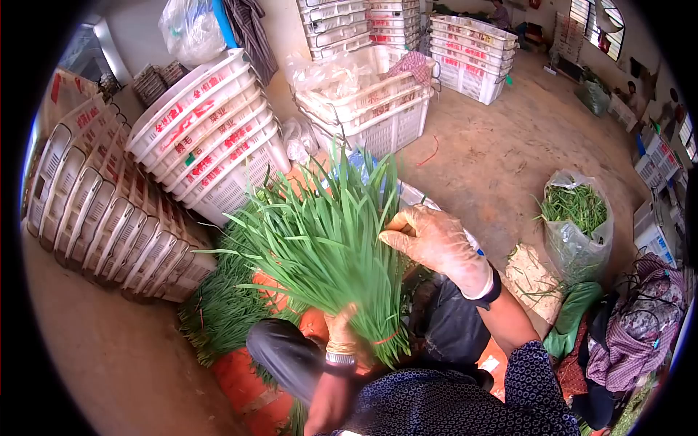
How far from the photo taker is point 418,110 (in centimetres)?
109.9

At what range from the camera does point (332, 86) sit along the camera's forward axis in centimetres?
84.2

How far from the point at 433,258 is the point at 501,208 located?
1.010 metres

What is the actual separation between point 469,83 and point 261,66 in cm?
151.2

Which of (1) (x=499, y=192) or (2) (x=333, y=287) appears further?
(1) (x=499, y=192)

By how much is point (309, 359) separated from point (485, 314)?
1.395 feet

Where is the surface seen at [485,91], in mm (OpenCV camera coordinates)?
(938, -973, 1319)

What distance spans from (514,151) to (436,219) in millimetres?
1369

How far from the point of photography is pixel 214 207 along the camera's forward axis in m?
0.956

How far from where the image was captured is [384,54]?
1.117 m

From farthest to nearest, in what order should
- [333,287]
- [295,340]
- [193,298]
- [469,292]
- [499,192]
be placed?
[499,192] → [193,298] → [295,340] → [333,287] → [469,292]

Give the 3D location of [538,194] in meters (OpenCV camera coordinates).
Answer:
(1.102, -0.152, 1.080)

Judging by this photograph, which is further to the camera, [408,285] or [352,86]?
[408,285]

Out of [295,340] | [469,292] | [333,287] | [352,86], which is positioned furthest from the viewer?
[352,86]

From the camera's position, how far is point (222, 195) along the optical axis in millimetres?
966

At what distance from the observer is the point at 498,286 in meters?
0.275

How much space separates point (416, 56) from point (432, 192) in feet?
2.435

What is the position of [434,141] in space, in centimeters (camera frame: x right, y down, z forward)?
(44.0, -47.4, 128.1)

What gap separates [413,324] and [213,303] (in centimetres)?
90.8

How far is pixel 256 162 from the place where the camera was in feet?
3.357

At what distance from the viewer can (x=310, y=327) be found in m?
0.858

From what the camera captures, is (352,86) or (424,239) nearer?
(424,239)

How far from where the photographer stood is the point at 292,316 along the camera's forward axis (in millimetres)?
809
